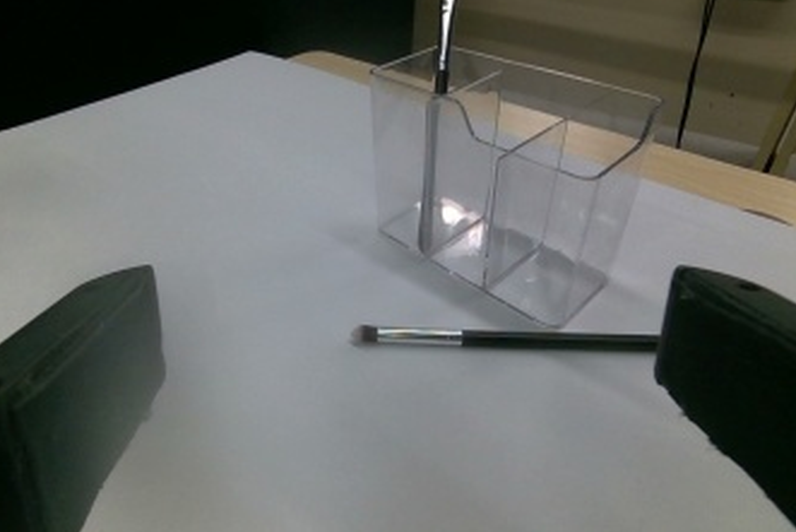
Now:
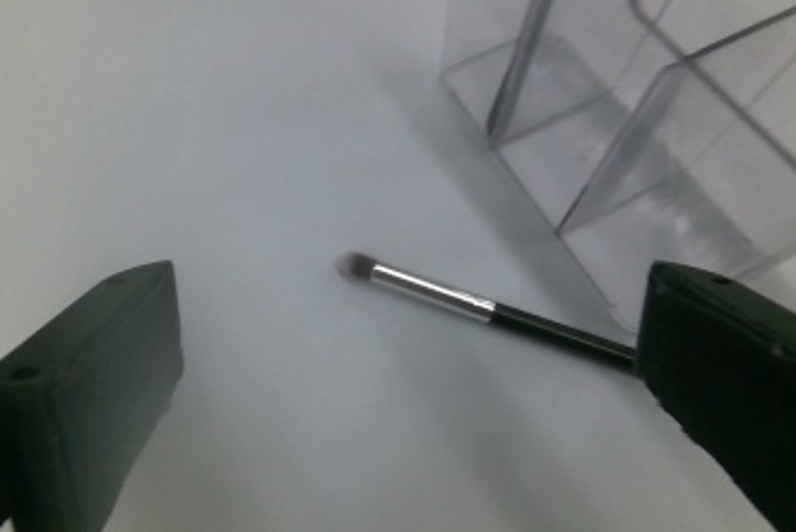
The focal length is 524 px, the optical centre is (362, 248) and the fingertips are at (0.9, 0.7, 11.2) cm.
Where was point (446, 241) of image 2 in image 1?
[416, 310]
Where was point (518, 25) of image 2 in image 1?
[420, 188]
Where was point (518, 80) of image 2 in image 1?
[430, 209]
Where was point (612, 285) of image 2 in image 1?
[528, 305]
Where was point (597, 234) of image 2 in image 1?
[507, 285]
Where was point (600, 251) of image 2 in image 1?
[512, 287]
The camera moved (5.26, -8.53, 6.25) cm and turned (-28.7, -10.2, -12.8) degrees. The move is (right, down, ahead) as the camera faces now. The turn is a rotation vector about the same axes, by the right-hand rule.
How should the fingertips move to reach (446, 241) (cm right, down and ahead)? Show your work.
Same point in image 1: (416, 310)
Lens distortion: small
Corrected for the turn = (416, 310) rotated by (28.7, 10.2, 12.8) degrees = (536, 60)
Parallax in y = 60 - 241 = -181 px
Pixels from centre = 60 - 248 = -188 px
Depth = (focal length · move down - pixels from centre · move ahead) / parallax = (524 · (-8.53) - (-188) · 6.25) / (-181) = (-4469.72 - (-1175)) / (-181) = -3294.72 / (-181) = 18.2 cm
Right of the camera = (x - centre x) · depth / focal length = (446 - 362) · 18.2 / 524 = 2.9 cm
Down from the camera = (y - centre y) · depth / focal length = (241 - 248) · 18.2 / 524 = -0.2 cm
From the fingertips = (right, down, depth) - fingertips = (2.9, -0.2, 18.2) - (0.9, 0.7, 11.2) = (2.0, -0.9, 7.0) cm
Between the fingers? no
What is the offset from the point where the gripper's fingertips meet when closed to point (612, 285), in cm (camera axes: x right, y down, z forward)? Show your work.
Same point in image 1: (528, 305)
Lens distortion: small
Corrected for the turn = (528, 305) rotated by (28.7, 10.2, 12.8) degrees = (665, 81)
Parallax in y = 81 - 285 = -204 px
Pixels from centre = 81 - 248 = -167 px
Depth = (focal length · move down - pixels from centre · move ahead) / parallax = (524 · (-8.53) - (-167) · 6.25) / (-204) = (-4469.72 - (-1043.75)) / (-204) = -3425.97 / (-204) = 16.8 cm
Right of the camera = (x - centre x) · depth / focal length = (612 - 362) · 16.8 / 524 = 8.0 cm
Down from the camera = (y - centre y) · depth / focal length = (285 - 248) · 16.8 / 524 = 1.2 cm
From the fingertips = (right, down, depth) - fingertips = (8.0, 1.2, 16.8) - (0.9, 0.7, 11.2) = (7.1, 0.5, 5.6) cm
Between the fingers? no
